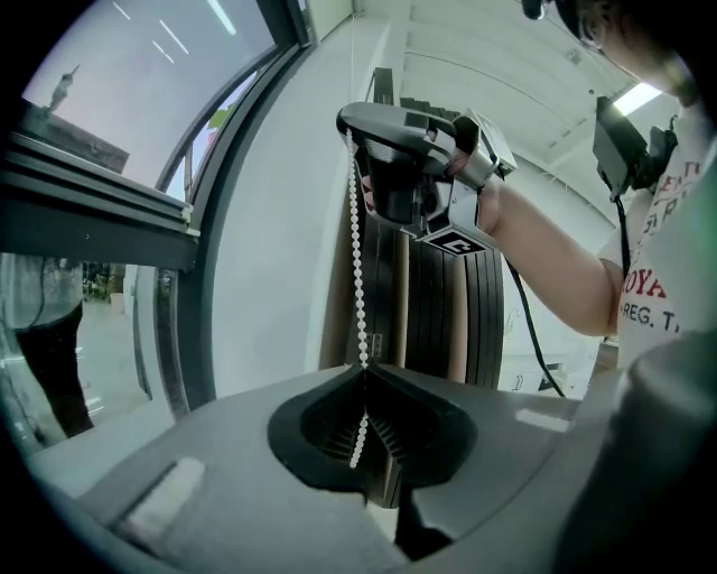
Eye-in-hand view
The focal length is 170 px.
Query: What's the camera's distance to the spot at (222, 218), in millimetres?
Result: 300 mm
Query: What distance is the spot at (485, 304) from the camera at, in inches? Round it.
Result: 16 in
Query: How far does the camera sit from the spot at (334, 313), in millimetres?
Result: 374 mm
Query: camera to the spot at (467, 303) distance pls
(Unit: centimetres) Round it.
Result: 43 cm
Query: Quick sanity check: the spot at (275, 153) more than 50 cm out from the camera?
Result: No
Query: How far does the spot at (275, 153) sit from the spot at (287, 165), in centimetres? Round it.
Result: 6 cm
